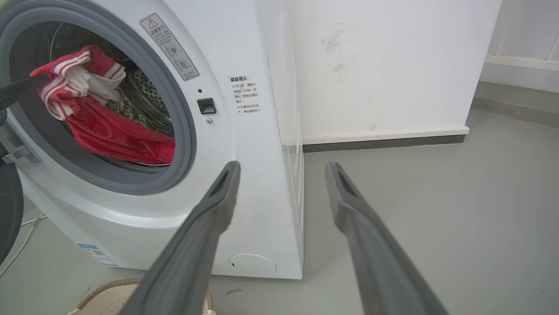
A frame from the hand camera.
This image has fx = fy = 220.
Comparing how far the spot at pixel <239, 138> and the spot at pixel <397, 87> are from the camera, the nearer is the spot at pixel <239, 138>.
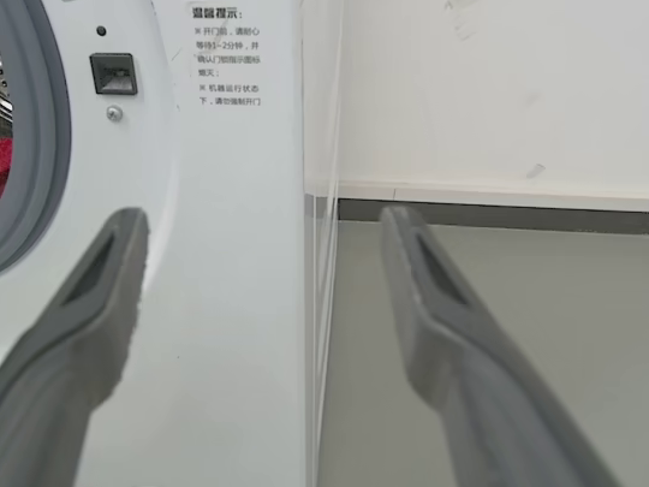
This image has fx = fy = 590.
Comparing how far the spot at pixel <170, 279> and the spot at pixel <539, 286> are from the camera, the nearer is the spot at pixel <170, 279>.
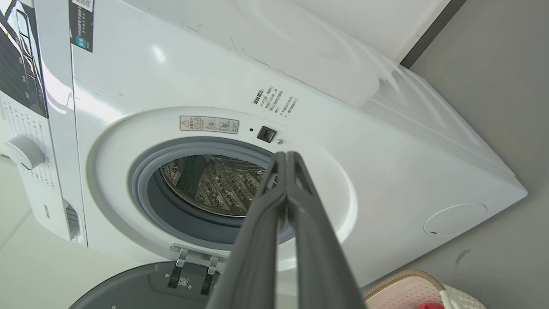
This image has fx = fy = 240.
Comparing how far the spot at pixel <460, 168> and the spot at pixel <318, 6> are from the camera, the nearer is the spot at pixel <460, 168>.
